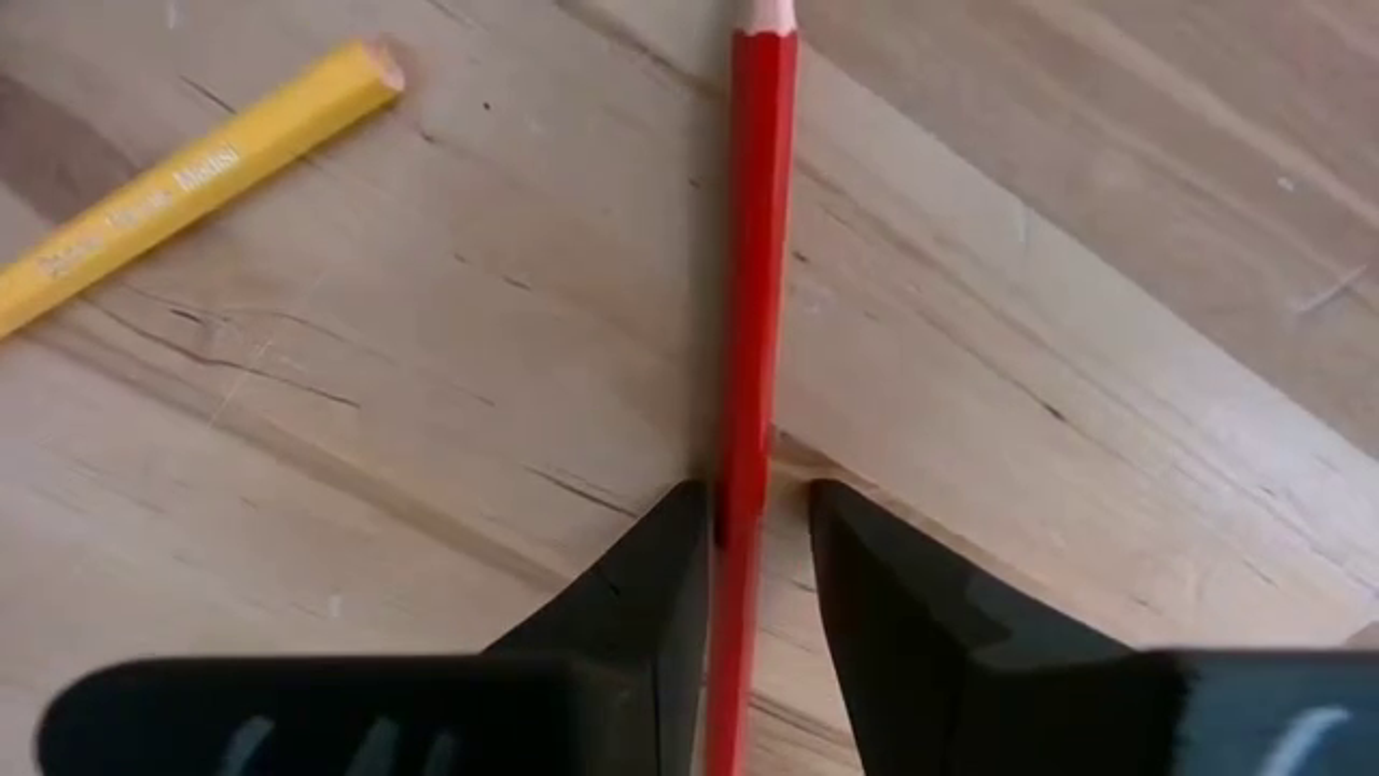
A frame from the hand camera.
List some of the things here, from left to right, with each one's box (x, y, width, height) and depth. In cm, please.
- yellow pencil: [0, 41, 405, 297], 8.3 cm
- red pencil: [707, 0, 90, 776], 7.9 cm

